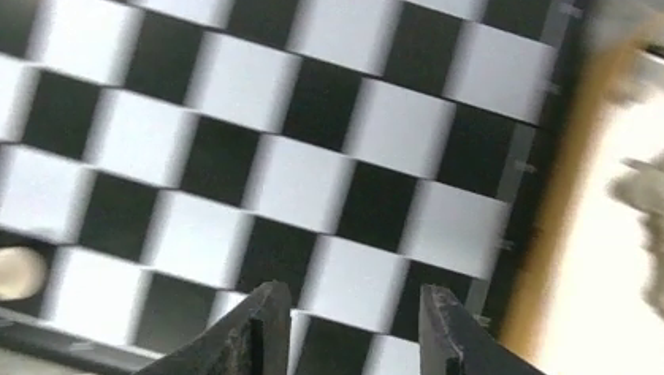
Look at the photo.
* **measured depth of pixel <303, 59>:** 0.272 meters
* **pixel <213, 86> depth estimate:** 0.272 meters
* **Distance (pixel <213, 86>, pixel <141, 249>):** 0.069 meters
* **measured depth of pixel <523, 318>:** 0.252 meters
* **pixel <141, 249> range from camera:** 0.271 meters
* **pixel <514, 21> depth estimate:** 0.271 meters
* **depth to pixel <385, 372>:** 0.269 meters
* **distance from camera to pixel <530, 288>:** 0.258 meters
